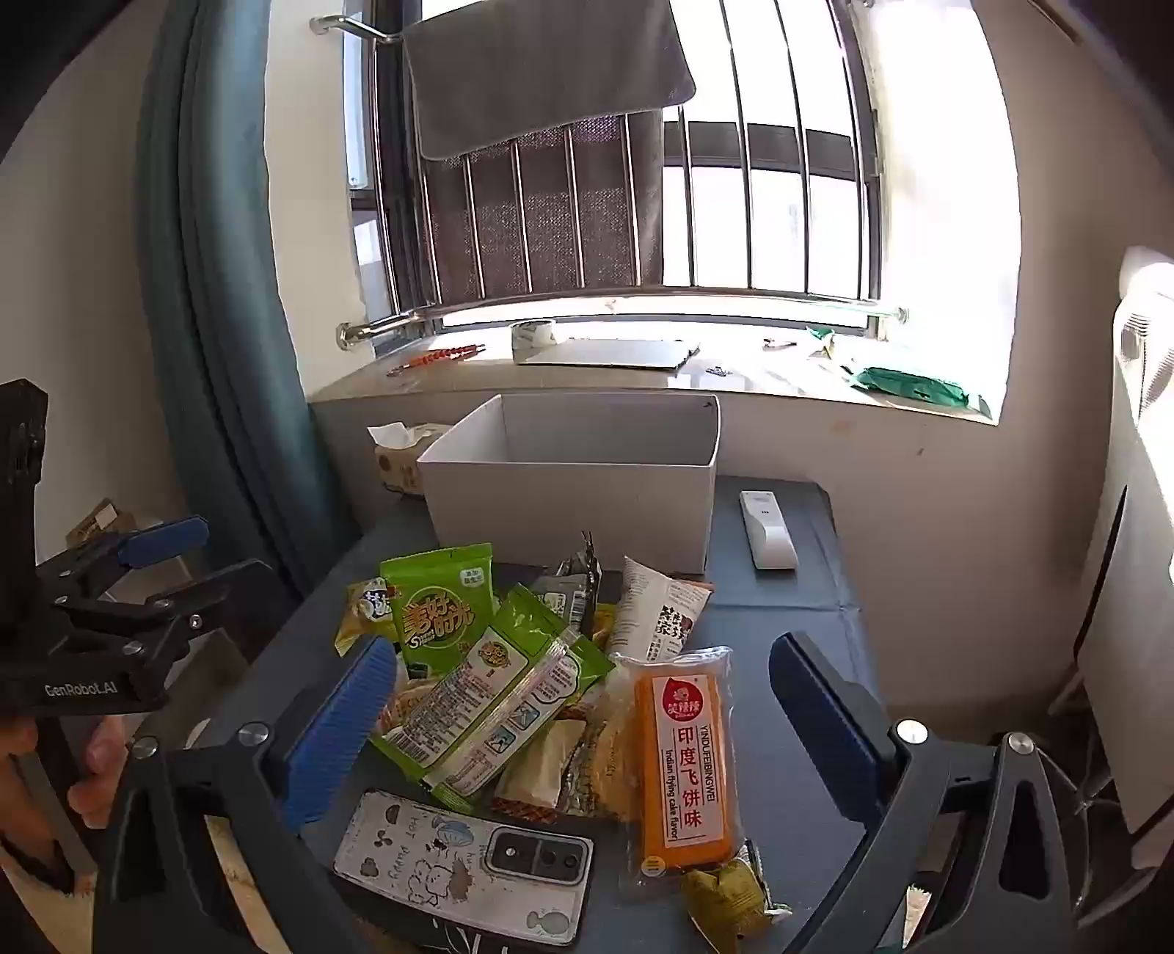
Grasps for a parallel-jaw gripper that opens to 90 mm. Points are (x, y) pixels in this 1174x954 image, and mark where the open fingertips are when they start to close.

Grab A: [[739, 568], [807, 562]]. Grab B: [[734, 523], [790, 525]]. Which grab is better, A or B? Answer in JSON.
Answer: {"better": "B", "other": "slips"}

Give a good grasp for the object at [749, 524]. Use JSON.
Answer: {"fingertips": [[734, 533], [794, 530]]}

